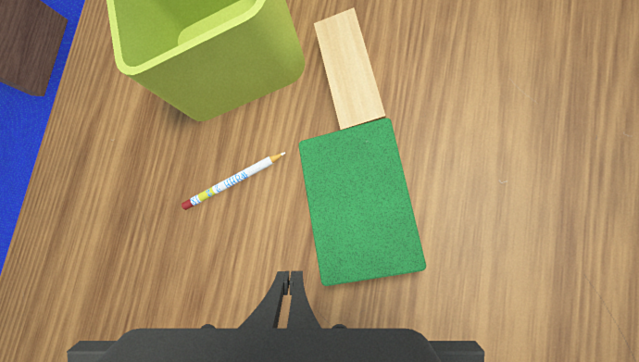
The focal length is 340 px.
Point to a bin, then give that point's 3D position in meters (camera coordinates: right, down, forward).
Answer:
[213, 57], at (-0.079, -0.091, 0.254)

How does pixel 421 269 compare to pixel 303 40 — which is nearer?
pixel 421 269

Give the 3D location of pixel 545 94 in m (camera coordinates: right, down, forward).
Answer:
(0.164, -0.062, 0.259)

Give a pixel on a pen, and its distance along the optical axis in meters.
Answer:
[231, 181], 0.300 meters

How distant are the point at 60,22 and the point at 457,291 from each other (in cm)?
229.4

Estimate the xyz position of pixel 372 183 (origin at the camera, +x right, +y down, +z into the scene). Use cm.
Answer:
(3.8, 0.2, 24.9)

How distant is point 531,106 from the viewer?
26.0 cm

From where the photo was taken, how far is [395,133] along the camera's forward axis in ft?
0.920

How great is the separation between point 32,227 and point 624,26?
55.8 cm

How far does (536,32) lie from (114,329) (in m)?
0.433

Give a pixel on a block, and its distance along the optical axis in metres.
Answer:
(348,70), 0.279 metres

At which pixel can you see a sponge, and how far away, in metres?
(360,205), 0.248 metres

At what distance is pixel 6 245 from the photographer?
5.170 ft

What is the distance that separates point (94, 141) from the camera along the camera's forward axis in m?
0.360

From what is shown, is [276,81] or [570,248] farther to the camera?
[276,81]

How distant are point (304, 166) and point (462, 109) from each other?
13.0 centimetres

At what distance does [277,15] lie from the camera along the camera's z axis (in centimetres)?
25.0

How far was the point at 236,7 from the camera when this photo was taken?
1.136 feet

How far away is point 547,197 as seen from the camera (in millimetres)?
244

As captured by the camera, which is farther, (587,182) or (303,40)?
(303,40)

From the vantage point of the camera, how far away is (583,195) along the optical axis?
239 mm
